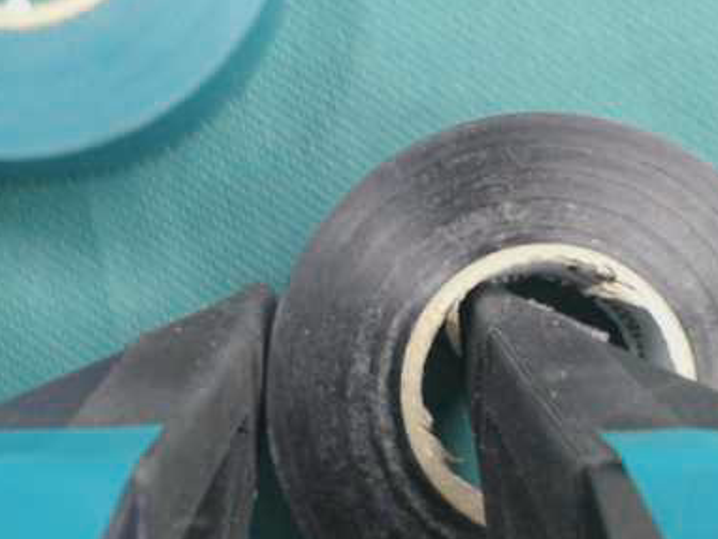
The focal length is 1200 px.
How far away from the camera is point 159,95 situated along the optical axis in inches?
6.00

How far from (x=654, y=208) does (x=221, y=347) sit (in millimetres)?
53

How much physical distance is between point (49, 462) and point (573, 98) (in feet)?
0.351

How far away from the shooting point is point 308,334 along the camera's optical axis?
0.465 ft

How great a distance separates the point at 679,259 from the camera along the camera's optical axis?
14.2cm

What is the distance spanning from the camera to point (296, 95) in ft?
0.565

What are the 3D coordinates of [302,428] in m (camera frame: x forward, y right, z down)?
(0.140, -0.007, 0.018)

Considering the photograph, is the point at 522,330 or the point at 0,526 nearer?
the point at 0,526

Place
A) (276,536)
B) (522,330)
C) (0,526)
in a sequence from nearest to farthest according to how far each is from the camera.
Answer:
(0,526) < (522,330) < (276,536)

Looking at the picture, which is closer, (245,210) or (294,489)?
(294,489)

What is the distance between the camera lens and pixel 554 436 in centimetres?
10.0

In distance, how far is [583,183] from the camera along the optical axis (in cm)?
14.3

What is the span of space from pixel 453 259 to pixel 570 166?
0.018 meters

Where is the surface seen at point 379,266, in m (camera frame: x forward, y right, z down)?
(0.142, 0.002, 0.000)

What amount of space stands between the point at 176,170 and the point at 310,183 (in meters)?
0.019

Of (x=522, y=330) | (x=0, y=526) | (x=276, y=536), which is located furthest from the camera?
(x=276, y=536)

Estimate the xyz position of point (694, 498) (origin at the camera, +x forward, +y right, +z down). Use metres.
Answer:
(0.083, 0.023, 0.015)

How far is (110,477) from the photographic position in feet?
0.292

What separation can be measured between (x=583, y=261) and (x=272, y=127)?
0.053 metres

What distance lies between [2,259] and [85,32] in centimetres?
3.7

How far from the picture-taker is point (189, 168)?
0.561 ft

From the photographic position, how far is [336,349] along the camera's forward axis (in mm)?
141

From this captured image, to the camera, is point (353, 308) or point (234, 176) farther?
point (234, 176)
